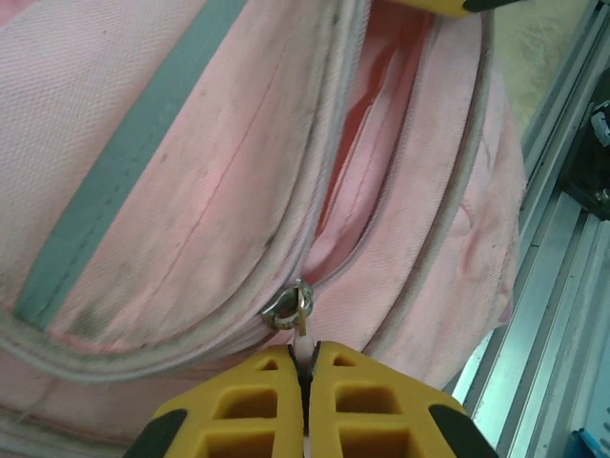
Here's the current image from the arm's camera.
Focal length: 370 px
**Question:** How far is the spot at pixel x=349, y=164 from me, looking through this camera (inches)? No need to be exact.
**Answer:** 5 inches

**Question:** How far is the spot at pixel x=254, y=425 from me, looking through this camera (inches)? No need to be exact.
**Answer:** 2 inches

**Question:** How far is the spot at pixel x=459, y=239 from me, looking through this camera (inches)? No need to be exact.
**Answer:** 6 inches

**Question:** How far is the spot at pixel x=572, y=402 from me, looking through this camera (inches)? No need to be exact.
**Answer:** 10 inches

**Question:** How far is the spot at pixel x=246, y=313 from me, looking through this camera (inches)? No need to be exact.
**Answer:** 4 inches

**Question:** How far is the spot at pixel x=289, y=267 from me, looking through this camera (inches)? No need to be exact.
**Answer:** 4 inches

